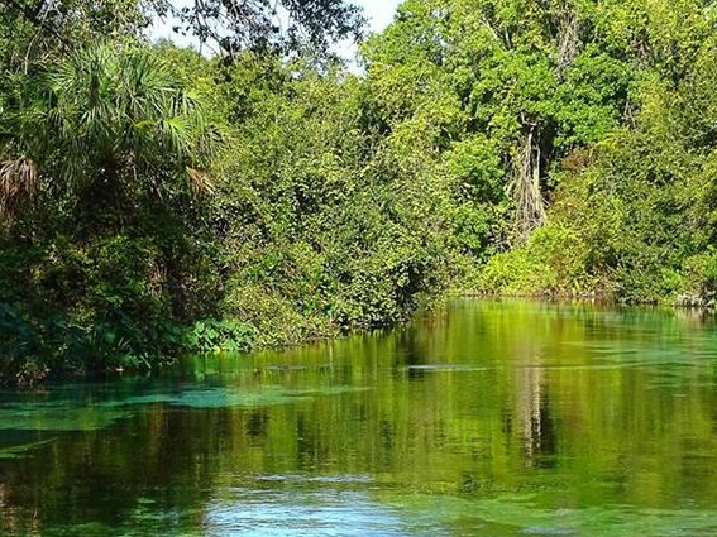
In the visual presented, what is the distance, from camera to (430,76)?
64.5m

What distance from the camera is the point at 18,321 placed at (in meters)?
18.6

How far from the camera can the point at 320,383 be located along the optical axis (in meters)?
19.2

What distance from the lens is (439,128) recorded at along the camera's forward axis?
6362 centimetres

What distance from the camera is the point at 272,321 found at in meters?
25.1

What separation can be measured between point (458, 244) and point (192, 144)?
127 feet

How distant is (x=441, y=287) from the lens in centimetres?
3569

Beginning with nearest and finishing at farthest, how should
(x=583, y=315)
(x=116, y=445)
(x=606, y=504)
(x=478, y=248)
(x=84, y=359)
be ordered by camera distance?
(x=606, y=504), (x=116, y=445), (x=84, y=359), (x=583, y=315), (x=478, y=248)

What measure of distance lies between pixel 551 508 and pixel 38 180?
11580 millimetres

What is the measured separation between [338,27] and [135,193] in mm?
4499

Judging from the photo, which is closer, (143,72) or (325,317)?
(143,72)

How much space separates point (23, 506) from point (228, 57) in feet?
48.2

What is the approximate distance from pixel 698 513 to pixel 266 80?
54.7 feet

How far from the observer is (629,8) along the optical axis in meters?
61.2

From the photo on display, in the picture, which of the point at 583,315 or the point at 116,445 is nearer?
the point at 116,445

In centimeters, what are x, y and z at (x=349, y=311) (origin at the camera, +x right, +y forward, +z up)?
(-17, 2866, -82)

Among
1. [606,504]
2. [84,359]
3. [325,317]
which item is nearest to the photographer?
[606,504]

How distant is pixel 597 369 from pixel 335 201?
27.6 feet

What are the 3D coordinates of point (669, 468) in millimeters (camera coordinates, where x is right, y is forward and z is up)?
(2496, 11964, -1601)

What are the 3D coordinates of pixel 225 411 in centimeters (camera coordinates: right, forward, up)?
(-139, 1585, -150)

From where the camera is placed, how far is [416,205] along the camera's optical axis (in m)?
31.6

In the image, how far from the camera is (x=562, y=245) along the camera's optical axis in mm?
52265

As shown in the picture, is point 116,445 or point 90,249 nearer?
point 116,445
